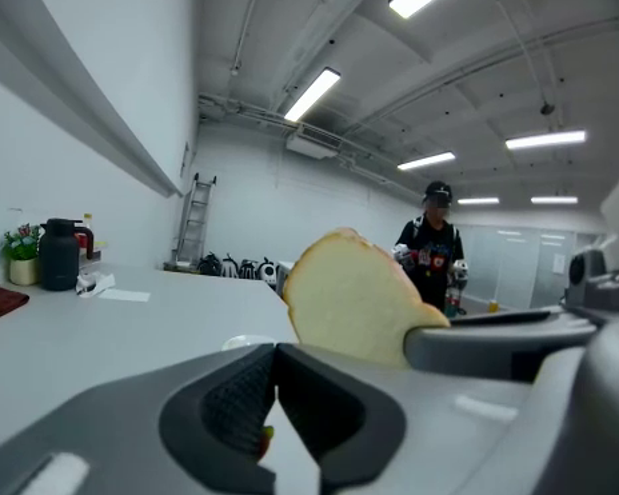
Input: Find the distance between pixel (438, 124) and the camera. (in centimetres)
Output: 317.8 cm
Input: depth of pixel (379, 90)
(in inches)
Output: 96.4 in
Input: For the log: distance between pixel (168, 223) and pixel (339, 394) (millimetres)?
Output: 3037 mm
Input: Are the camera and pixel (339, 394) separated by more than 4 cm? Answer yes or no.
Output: yes
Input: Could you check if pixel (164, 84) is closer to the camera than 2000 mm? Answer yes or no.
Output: yes
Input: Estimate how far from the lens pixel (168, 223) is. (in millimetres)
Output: 2356 mm
